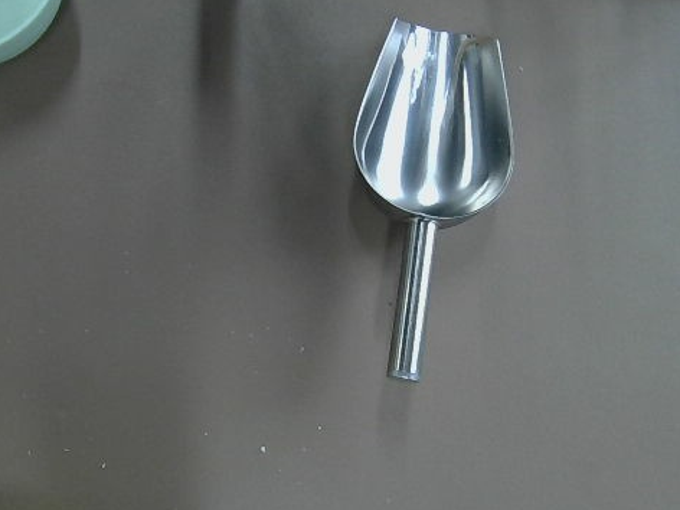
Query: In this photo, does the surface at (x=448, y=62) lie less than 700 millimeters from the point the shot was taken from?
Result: Yes
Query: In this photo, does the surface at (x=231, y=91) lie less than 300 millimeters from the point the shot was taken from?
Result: No
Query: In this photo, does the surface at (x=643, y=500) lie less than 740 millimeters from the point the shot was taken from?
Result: Yes
